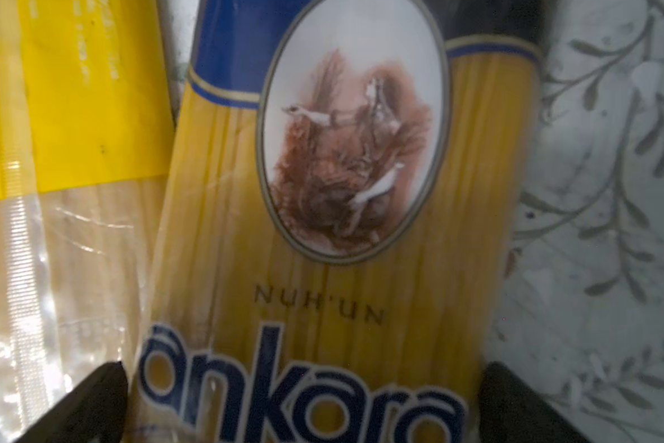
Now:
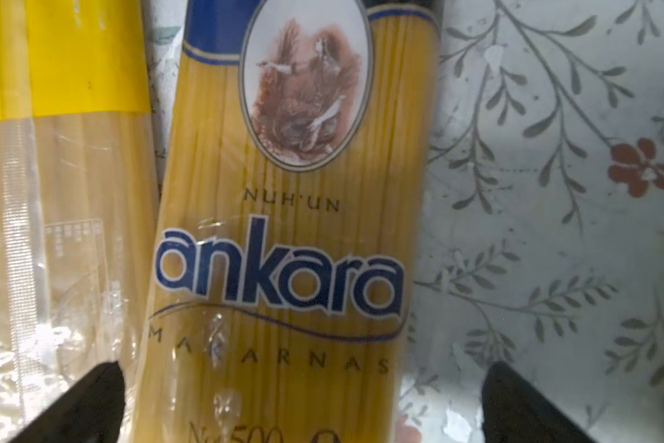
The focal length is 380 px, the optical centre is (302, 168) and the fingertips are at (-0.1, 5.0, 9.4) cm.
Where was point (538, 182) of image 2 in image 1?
out of view
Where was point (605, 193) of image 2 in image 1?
out of view
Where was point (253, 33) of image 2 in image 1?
[281, 65]
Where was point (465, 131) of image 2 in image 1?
[602, 186]
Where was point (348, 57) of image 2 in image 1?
[413, 109]
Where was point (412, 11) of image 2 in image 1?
[511, 46]
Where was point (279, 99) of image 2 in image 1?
[309, 161]
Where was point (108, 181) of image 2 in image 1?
[131, 265]
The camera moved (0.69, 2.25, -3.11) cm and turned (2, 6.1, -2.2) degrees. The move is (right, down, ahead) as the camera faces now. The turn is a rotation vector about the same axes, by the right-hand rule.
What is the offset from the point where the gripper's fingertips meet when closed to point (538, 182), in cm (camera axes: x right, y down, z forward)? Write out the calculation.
In image 1: out of view, so can't triangulate
Depth ≈ 12.9 cm
Right of the camera = (x − centre x) × depth ÷ focal length = (538 − 302) × 12.9 ÷ 380 = 8.0 cm
Down from the camera = (y − centre y) × depth ÷ focal length = (182 − 168) × 12.9 ÷ 380 = 0.5 cm
From the fingertips = (right, down, depth) − fingertips = (8.0, 0.5, 12.9) − (-0.1, 5.0, 9.4) = (8.1, -4.5, 3.5) cm
Would the fingertips close on that exact spot? no
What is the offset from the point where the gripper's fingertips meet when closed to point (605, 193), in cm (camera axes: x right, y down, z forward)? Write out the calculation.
In image 1: out of view, so can't triangulate
Depth ≈ 12.6 cm
Right of the camera = (x − centre x) × depth ÷ focal length = (605 − 302) × 12.6 ÷ 380 = 10.0 cm
Down from the camera = (y − centre y) × depth ÷ focal length = (193 − 168) × 12.6 ÷ 380 = 0.8 cm
From the fingertips = (right, down, depth) − fingertips = (10.0, 0.8, 12.6) − (-0.1, 5.0, 9.4) = (10.1, -4.2, 3.2) cm
Would the fingertips close on that exact spot? no
